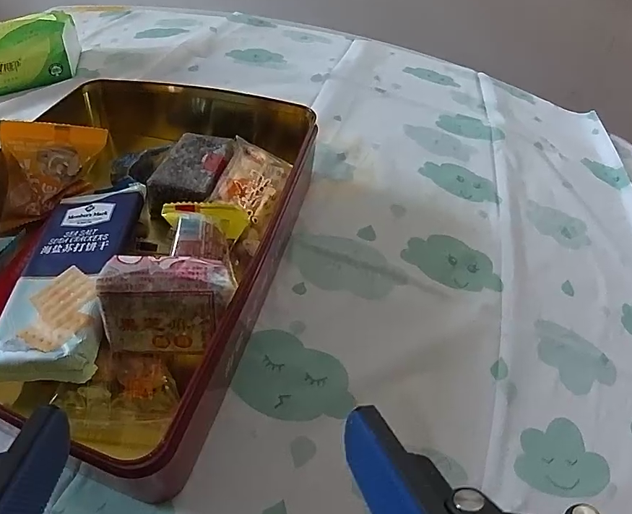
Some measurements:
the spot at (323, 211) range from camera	0.284m
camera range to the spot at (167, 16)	0.556m
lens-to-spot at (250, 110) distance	0.286m
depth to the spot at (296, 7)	1.123m
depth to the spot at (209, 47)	0.463m
